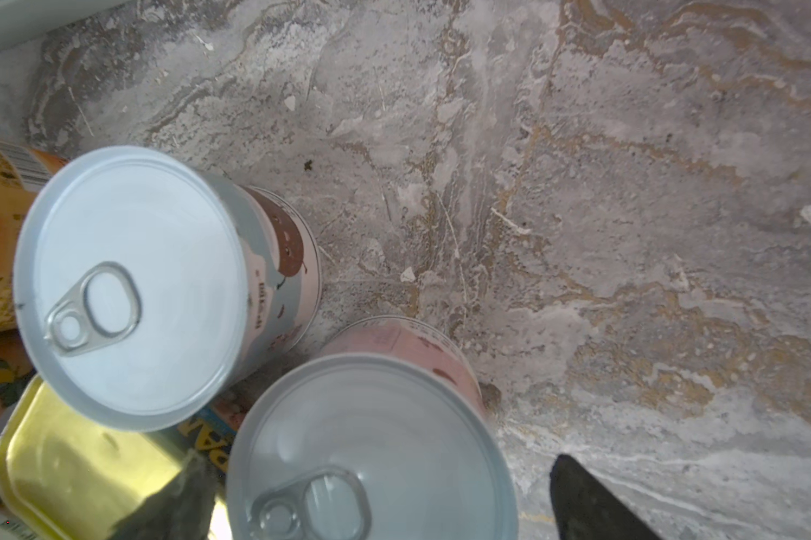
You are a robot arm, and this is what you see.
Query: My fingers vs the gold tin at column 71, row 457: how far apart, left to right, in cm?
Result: 10.4 centimetres left
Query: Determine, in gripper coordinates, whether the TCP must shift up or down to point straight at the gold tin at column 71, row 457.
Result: down
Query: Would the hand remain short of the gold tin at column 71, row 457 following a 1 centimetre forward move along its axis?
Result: yes
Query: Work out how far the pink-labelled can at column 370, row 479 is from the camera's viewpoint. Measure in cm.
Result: 9.5 centimetres
